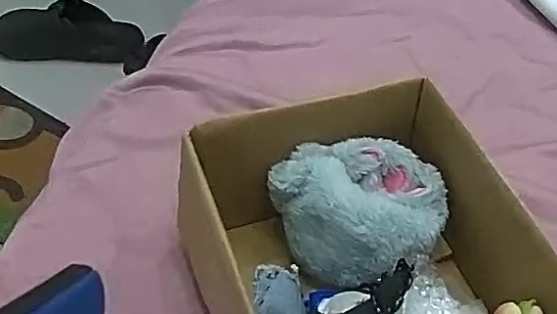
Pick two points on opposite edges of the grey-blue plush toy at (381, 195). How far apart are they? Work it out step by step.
Physical size ≈ 9.5 cm
Endpoints: (285, 232), (439, 174)
Apparent size = √((439 − 285)² + (232 − 174)²) = 165 px
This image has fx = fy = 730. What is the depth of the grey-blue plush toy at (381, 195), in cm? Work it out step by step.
Distance = focal length × physical size ÷ apparent size = 730 × 9.5 ÷ 165 = 42.0 cm
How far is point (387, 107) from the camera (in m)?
0.442
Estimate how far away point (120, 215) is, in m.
0.447
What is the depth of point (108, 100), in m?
0.543
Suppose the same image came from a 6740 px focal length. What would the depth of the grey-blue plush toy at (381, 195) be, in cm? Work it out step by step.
Distance = focal length × physical size ÷ apparent size = 6740 × 9.5 ÷ 165 = 388.1 cm
